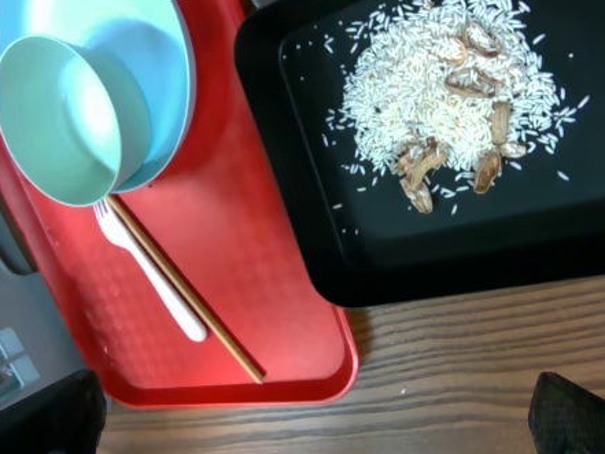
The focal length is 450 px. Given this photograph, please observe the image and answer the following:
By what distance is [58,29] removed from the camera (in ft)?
1.134

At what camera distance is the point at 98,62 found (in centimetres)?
29.7

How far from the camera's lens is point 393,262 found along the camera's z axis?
11.97 inches

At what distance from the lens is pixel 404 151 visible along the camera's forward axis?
0.272 m

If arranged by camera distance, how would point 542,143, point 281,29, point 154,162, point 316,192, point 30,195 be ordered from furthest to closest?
1. point 30,195
2. point 154,162
3. point 316,192
4. point 281,29
5. point 542,143

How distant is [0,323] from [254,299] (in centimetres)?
25.2

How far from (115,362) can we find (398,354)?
0.976 feet

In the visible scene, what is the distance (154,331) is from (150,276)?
0.064m

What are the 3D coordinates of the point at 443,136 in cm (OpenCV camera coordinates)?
(8.2, -5.3, 25.7)

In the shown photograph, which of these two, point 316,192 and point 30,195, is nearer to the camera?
point 316,192

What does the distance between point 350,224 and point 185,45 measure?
16.0 cm

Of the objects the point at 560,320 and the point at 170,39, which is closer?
the point at 560,320

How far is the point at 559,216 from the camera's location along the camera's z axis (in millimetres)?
254

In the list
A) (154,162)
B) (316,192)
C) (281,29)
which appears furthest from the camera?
(154,162)

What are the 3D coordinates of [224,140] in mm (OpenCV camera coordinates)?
(-56, -63, 326)

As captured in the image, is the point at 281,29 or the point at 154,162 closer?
the point at 281,29

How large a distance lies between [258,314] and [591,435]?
308mm

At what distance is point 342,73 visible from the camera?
0.906 ft

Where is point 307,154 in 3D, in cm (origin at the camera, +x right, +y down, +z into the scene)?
(0.4, -4.9, 30.1)

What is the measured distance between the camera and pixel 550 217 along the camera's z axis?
0.256 metres

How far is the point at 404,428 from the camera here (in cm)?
34.7

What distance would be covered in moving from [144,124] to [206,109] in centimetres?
4.6

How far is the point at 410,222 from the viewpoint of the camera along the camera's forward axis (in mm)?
290
